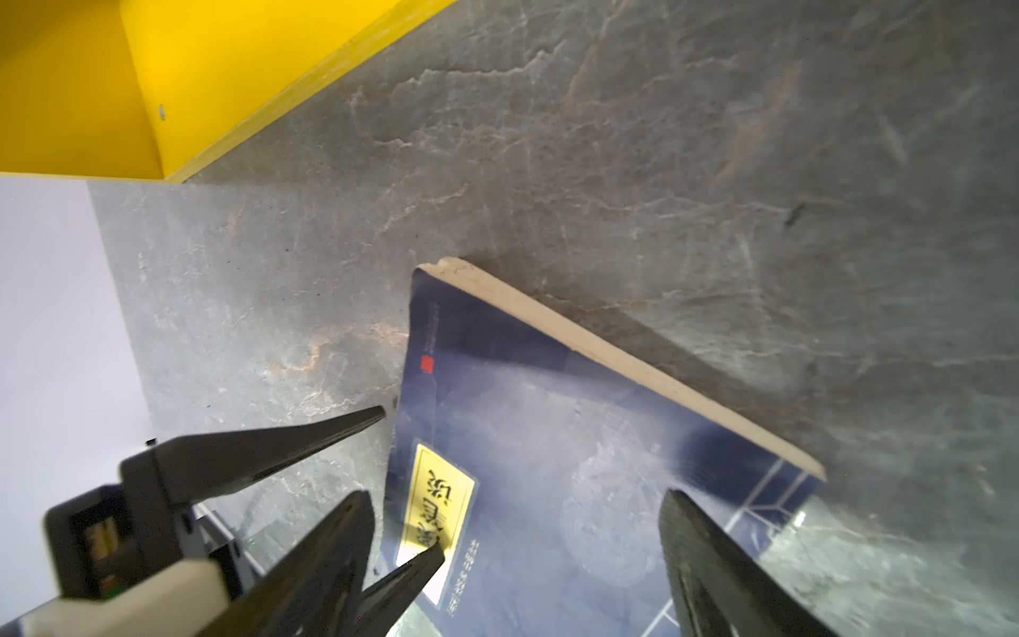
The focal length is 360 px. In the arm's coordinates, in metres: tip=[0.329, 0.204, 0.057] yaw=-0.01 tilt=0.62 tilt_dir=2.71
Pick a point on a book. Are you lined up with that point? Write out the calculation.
Book: pixel (546, 434)
Spot straight below the gripper: (567, 440)
Offset right in the image ≈ -0.008 m
Offset up in the image ≈ 0.000 m
Image right, in the arm's axes = (cos(yaw), sin(yaw)) = (cos(-0.01), sin(-0.01)) = (1.000, -0.010)
Image up, in the arm's axes = (-sin(yaw), cos(yaw)) = (0.010, 1.000)
Move = offset right · image right + offset up · image up = -0.008 · (1.000, -0.010) + 0.000 · (0.010, 1.000) = (-0.008, 0.000) m
New position = tip + move = (0.329, 0.204) + (-0.008, 0.000) = (0.321, 0.204) m
Distance to move = √((-0.008)² + 0.000²) = 0.008 m
Lined up (within 0.02 m)? 0.008 < 0.02, so yes
